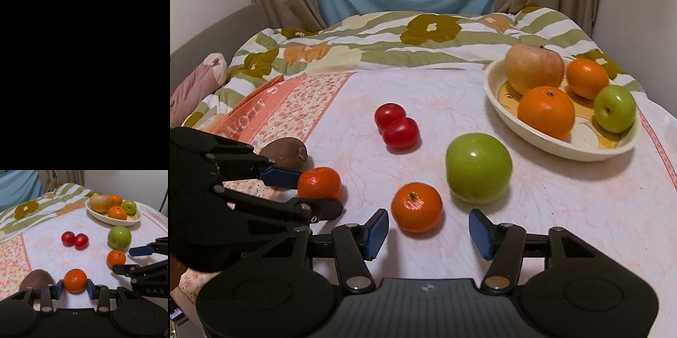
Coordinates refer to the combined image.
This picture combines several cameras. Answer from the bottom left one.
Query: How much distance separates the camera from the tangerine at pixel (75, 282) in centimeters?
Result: 13.0cm.
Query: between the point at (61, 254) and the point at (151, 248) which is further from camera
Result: The point at (61, 254).
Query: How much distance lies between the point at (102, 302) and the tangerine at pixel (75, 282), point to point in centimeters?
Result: 6.5cm.
